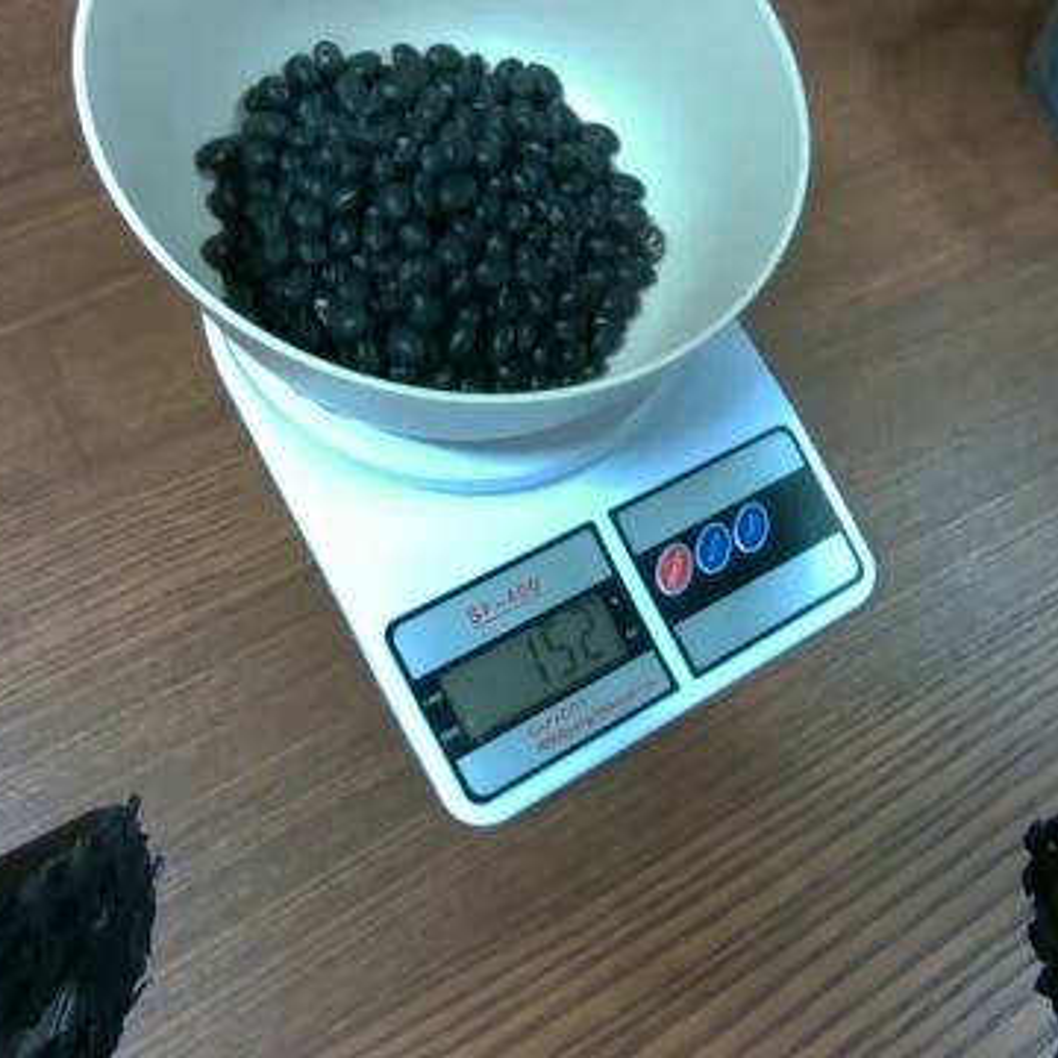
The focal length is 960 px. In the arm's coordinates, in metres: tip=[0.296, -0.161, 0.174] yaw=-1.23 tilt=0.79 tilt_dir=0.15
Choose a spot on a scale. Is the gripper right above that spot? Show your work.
Scale: at (577, 568)
Where the gripper would land: (490, 851)
Gap right in the image ≈ 0.019 m
Gap up in the image ≈ 0.078 m
Image right, in the arm's axes = (cos(yaw), sin(yaw)) = (cos(-1.23), sin(-1.23)) = (0.334, -0.942)
Image up, in the arm's axes = (-sin(yaw), cos(yaw)) = (0.942, 0.334)
Move = gap right × image right + gap up × image up = 0.019 × (0.334, -0.942) + 0.078 × (0.942, 0.334) = (0.080, 0.008) m
Goal = tip + move = (0.296, -0.161) + (0.080, 0.008) = (0.376, -0.153) m
Length of the move = √(0.080² + 0.008²) = 0.080 m
Lined up (within 0.02 m)? 0.080 ≥ 0.02, so no
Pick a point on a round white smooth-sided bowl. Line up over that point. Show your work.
Round white smooth-sided bowl: at (677, 69)
Where the gripper would land: (490, 851)
Gap right in the image ≈ 0.038 m
Gap up in the image ≈ 0.217 m
Image right, in the arm's axes = (cos(yaw), sin(yaw)) = (cos(-1.23), sin(-1.23)) = (0.334, -0.942)
Image up, in the arm's axes = (-sin(yaw), cos(yaw)) = (0.942, 0.334)
Move = gap right × image right + gap up × image up = 0.038 × (0.334, -0.942) + 0.217 × (0.942, 0.334) = (0.217, 0.037) m
Goal = tip + move = (0.296, -0.161) + (0.217, 0.037) = (0.513, -0.124) m
Length of the move = √(0.217² + 0.037²) = 0.220 m
Lined up before moving (within 0.02 m)? 0.220 ≥ 0.02, so no
